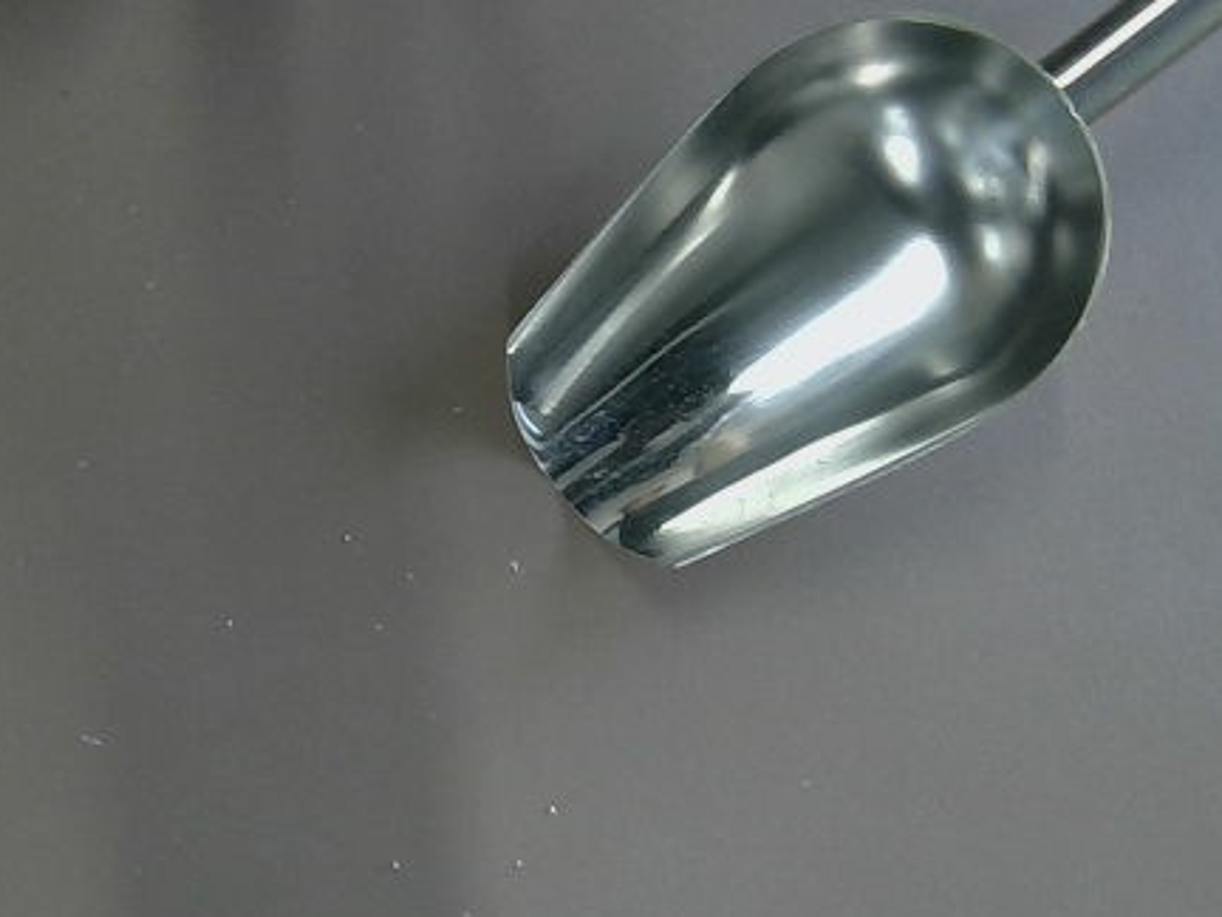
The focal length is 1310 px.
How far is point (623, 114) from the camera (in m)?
0.335
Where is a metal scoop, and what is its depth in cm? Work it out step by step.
Position in the image: (864, 253)
Edge pixels: (868, 21), (1101, 271)
Size in pixels = sqrt((1101 - 868)^2 + (271 - 21)^2) = 342 px
Actual size ≈ 7.7 cm
Depth = focal length * actual size / size in pixels = 1310 * 7.7 / 342 = 29.5 cm
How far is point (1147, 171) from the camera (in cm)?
33.1
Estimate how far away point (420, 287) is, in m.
0.336
